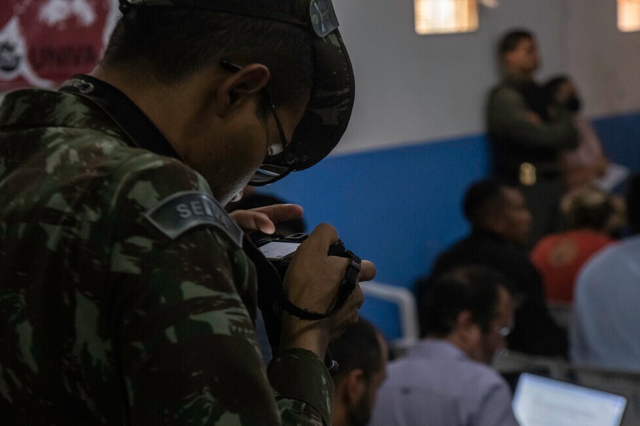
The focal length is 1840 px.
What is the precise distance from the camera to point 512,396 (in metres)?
6.28

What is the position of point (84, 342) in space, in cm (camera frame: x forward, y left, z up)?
(142, 18, -10)

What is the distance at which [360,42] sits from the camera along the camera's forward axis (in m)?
9.28

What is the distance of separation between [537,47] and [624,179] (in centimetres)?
155

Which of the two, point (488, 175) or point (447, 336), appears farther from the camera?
point (488, 175)

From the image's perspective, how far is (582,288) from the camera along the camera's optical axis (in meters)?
6.79

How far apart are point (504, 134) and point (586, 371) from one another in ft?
16.4

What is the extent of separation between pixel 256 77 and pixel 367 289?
6917 mm

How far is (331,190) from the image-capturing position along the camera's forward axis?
887 cm

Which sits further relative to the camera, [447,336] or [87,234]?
[447,336]

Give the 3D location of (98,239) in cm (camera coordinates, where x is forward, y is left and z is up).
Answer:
(141, 17, -2)

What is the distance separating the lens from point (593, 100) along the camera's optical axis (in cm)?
1366

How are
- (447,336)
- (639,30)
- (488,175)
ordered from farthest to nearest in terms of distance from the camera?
(639,30) → (488,175) → (447,336)

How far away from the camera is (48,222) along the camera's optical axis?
4.73 feet

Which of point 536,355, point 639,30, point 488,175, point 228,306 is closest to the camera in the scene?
point 228,306

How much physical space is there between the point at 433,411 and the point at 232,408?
371 cm

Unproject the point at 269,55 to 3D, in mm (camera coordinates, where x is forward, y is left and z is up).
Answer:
(1661, 46, 142)

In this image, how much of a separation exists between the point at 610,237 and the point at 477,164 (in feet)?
7.41

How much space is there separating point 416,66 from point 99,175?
28.5 feet

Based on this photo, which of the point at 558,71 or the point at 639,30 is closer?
the point at 558,71

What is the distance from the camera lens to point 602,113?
13.9 metres

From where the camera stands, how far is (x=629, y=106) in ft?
48.7

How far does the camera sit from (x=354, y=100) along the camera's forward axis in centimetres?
201
